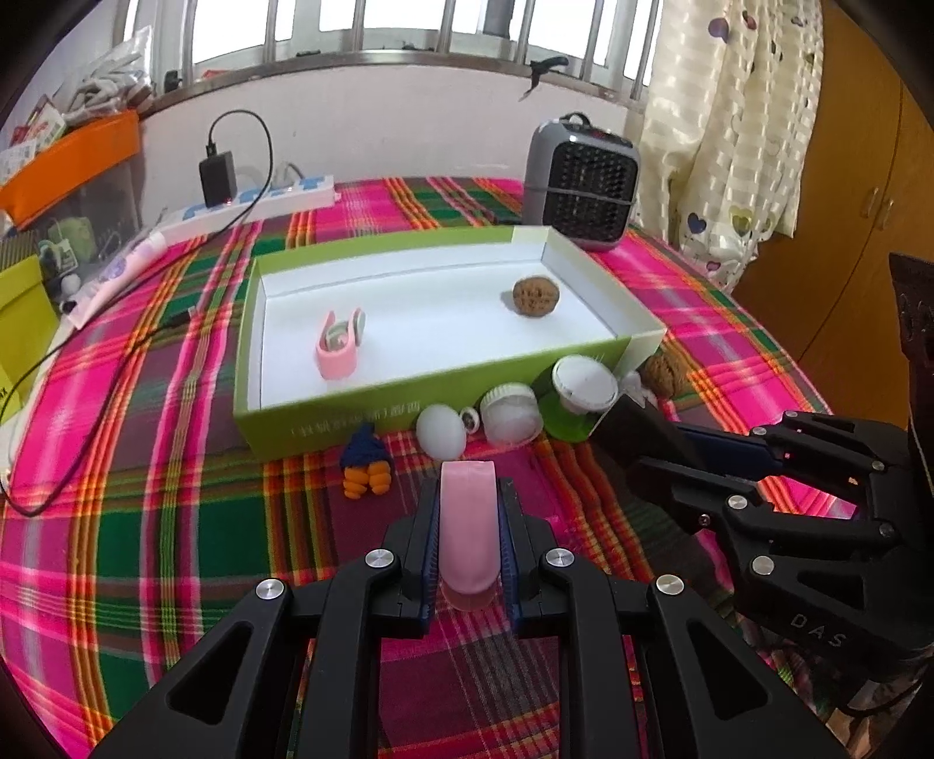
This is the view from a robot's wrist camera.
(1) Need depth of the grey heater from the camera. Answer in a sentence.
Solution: The camera is 27.9 cm from the grey heater.
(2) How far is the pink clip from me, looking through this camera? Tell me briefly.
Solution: Looks like 18.4 cm.
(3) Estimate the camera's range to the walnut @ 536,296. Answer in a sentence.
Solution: That's 22.9 cm.
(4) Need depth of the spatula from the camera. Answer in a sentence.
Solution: This photo doesn't show any spatula.
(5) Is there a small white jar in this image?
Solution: Yep
